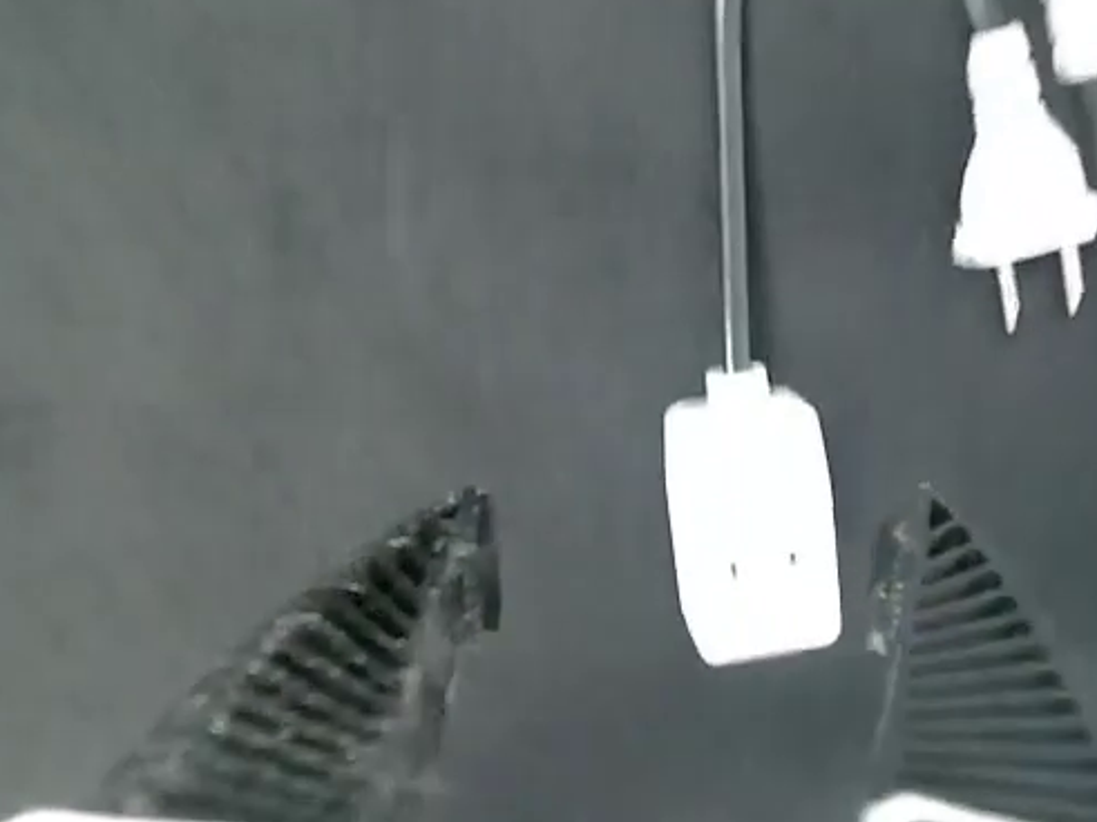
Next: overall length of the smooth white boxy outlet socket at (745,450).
59 mm
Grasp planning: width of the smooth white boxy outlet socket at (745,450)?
34 mm
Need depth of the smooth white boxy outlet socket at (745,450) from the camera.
208 mm
